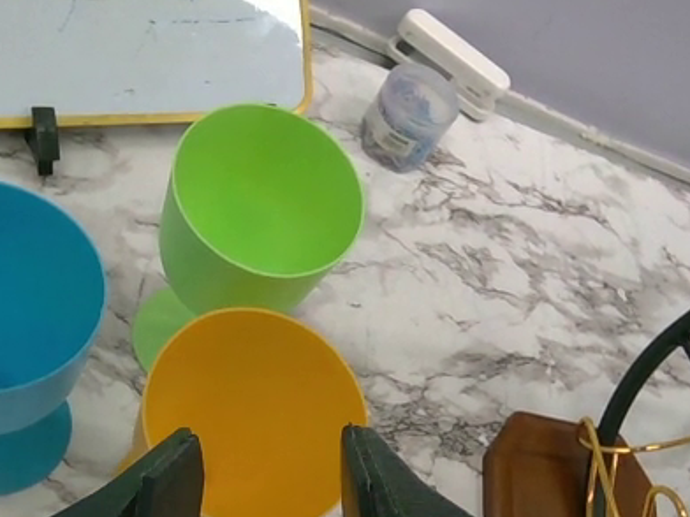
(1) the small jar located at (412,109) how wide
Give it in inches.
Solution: Approximately 2.2 in.
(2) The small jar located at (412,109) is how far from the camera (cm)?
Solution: The small jar located at (412,109) sits about 49.4 cm away.
